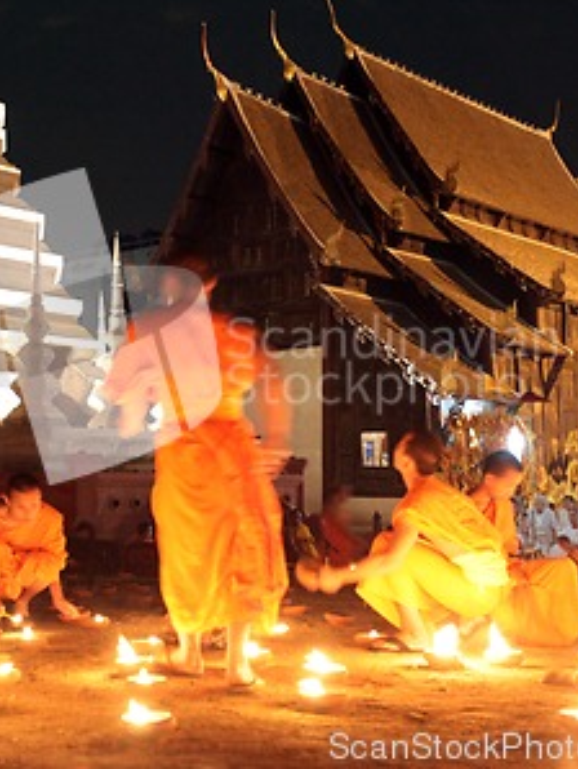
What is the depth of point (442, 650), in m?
7.883
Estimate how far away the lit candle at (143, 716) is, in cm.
576.6
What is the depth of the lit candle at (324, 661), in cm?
730.1
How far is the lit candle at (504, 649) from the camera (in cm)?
780.5
